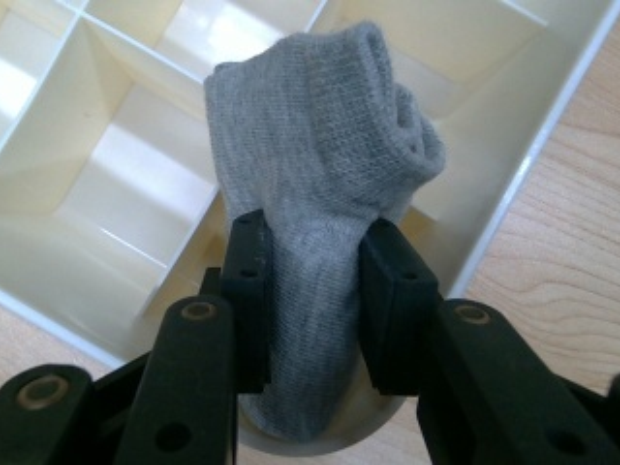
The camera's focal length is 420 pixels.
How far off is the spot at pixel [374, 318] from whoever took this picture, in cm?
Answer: 8.0
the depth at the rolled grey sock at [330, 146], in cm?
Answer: 7.9
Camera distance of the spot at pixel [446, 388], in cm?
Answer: 6.5
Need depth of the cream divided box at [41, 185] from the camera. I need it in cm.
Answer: 13.5
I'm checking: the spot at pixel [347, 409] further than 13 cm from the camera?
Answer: No.
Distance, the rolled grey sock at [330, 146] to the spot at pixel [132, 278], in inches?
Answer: 3.8
